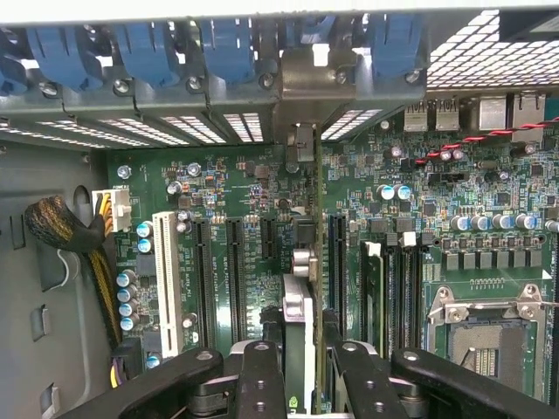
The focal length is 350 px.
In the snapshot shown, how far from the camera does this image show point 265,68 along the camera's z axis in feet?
0.315

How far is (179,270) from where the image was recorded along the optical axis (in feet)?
0.687

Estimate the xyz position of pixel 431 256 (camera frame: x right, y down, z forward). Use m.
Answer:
(0.095, 0.026, 0.213)

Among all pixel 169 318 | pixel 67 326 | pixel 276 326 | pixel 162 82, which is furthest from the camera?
pixel 169 318

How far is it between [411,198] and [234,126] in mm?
125

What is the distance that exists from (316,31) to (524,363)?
0.246m

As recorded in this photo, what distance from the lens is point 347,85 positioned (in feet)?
0.319

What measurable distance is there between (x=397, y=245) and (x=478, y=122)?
0.259ft

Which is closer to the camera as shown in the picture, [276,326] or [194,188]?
[276,326]

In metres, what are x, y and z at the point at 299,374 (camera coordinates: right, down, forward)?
(0.008, 0.064, 0.136)

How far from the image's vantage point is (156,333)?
0.211m

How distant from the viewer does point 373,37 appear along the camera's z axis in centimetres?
8.3

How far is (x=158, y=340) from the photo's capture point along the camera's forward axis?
0.692ft

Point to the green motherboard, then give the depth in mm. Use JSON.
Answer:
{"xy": [488, 210], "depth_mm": 210}

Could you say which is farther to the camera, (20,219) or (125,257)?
(125,257)

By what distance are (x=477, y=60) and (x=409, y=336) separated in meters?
0.162

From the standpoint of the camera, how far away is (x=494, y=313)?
0.705ft

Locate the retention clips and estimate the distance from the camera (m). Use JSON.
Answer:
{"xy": [144, 48], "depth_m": 0.080}

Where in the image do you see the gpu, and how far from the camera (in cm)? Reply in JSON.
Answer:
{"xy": [297, 326], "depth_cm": 13.7}

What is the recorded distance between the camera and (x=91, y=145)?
0.566 ft
